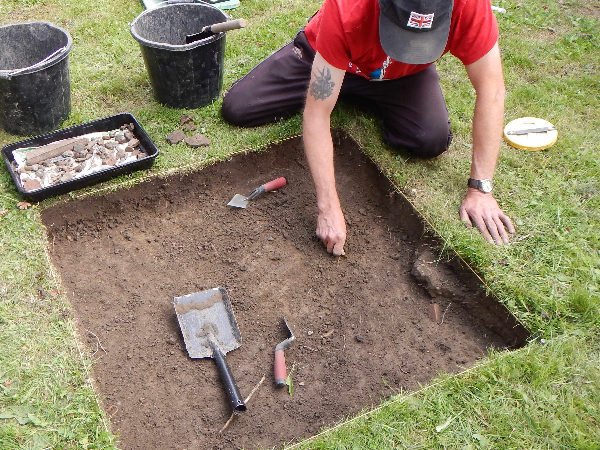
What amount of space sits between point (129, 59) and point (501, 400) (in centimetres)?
360

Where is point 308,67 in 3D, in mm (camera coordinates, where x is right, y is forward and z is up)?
(52, 3725, 1067)

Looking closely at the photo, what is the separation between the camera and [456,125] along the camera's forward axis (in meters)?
3.83

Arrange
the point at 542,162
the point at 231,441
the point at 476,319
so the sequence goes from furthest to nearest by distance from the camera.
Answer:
the point at 542,162
the point at 476,319
the point at 231,441

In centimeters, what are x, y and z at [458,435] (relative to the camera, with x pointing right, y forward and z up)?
(65, 233, -87)

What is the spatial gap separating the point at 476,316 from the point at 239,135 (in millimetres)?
1909

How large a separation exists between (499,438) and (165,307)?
5.62 ft

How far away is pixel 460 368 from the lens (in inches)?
104

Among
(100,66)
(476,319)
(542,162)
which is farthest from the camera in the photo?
(100,66)

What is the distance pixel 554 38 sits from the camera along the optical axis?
15.4ft

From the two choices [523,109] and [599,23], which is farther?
[599,23]

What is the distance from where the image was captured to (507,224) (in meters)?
3.18

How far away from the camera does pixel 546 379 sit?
2.50 meters

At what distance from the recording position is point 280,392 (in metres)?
2.62

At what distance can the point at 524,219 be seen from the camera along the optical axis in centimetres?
322

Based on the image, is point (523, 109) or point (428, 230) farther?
point (523, 109)

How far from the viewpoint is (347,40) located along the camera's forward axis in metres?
2.85

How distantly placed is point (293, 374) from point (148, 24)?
8.60 ft

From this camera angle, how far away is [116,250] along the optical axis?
125 inches

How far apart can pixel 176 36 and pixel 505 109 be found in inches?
95.4

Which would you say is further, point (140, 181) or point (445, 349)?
point (140, 181)

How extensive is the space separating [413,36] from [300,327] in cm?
153

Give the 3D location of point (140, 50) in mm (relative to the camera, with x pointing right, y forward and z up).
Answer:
(-1318, 4432, 1435)
